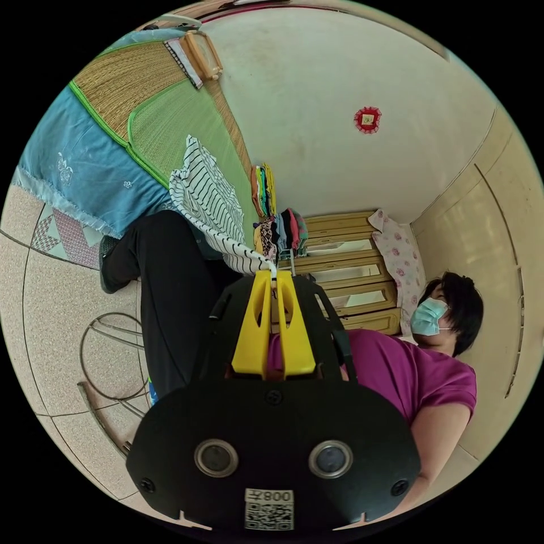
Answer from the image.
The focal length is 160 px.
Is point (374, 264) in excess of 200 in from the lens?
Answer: no
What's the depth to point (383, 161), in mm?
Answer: Roughly 1247 mm from the viewpoint.
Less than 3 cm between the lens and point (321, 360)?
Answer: no
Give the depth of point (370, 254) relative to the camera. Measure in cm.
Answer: I'd estimate 206.6 cm.
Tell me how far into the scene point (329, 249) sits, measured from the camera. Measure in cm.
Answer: Point (329, 249) sits about 225.0 cm away.
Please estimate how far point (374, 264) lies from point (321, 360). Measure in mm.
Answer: They're about 2456 mm apart.
